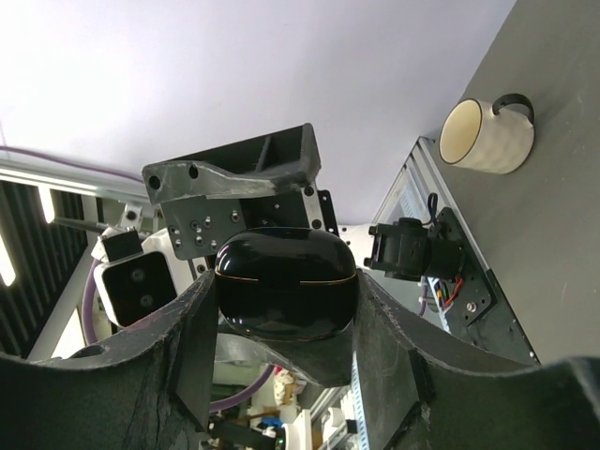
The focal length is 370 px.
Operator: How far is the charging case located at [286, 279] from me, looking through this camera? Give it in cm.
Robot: 13.0 centimetres
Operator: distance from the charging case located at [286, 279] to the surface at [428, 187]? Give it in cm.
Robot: 63.4 centimetres
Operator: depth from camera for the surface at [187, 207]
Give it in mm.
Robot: 215 millimetres
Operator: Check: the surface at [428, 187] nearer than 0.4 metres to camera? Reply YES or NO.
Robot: NO
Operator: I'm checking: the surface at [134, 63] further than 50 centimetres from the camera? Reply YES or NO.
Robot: YES
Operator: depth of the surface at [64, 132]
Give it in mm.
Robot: 740 millimetres
